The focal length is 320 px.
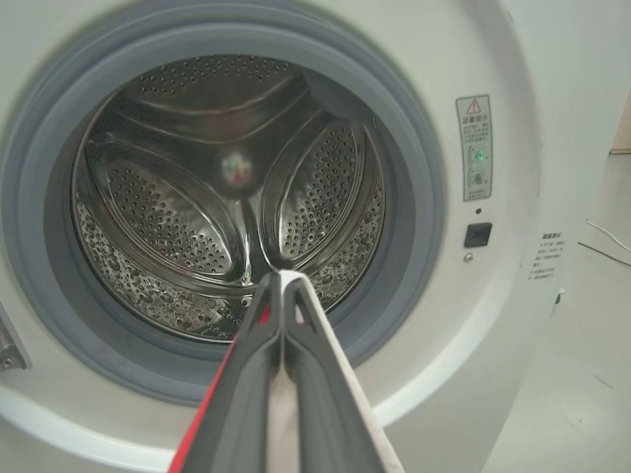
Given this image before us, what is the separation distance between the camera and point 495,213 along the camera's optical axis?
269 millimetres

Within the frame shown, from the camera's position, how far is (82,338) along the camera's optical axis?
0.23 meters

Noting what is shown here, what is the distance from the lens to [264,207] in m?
0.56

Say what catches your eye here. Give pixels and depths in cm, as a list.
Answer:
- perforated steel drum (235, 196): 52.6 cm

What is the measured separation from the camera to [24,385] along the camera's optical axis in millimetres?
226

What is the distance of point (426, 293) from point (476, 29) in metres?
0.20

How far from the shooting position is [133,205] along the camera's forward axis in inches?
19.03

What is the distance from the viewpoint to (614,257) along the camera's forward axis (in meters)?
1.22

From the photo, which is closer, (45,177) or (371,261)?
(45,177)

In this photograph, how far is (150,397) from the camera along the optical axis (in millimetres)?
262

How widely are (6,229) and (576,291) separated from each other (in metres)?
1.31

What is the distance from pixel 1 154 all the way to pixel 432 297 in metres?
0.33

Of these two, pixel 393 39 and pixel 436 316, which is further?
pixel 436 316

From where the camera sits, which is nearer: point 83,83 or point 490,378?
point 83,83

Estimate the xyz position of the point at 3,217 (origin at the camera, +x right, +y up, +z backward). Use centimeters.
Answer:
(-19.5, 1.2, -17.7)

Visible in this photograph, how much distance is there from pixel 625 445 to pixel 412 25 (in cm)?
78.9

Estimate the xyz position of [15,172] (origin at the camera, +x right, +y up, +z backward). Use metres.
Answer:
(-0.178, 0.038, -0.169)

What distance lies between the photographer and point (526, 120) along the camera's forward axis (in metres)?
0.23
